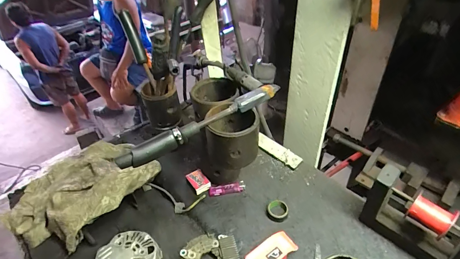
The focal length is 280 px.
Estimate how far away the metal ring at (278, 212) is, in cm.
56.3
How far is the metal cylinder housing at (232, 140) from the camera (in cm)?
47.6
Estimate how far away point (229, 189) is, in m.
0.607
